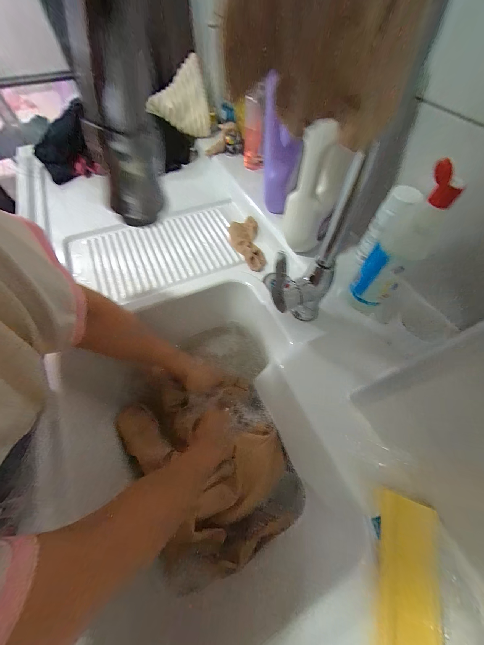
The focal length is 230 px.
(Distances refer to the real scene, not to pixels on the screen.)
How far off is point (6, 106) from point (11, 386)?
2.957ft

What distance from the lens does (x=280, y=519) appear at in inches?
15.06

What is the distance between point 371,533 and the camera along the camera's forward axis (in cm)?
25.2

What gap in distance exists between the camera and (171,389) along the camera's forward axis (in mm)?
477

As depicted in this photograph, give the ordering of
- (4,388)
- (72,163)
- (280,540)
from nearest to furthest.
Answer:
(4,388), (280,540), (72,163)

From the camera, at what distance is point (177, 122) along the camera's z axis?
685 mm

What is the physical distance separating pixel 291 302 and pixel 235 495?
344 millimetres

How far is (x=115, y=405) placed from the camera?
42.8 cm

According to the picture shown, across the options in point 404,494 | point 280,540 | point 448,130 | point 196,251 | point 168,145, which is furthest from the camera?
point 168,145

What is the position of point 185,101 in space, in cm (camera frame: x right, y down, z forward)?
(-16.1, -63.4, 65.4)

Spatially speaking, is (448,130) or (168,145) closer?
(448,130)

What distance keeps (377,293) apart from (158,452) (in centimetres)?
45.7

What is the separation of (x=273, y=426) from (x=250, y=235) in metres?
0.427

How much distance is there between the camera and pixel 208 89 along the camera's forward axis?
67.4cm

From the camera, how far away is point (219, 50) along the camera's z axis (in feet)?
2.007

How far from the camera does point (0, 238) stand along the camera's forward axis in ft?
0.651

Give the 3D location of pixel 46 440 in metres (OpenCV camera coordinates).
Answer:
(-0.246, 0.148, 0.286)

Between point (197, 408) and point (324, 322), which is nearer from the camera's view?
point (324, 322)

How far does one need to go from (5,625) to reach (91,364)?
351mm

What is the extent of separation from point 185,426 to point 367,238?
48.4cm

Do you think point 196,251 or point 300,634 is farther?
point 196,251

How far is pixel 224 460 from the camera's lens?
417mm

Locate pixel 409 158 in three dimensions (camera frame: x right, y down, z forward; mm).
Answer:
(254, -249, 346)
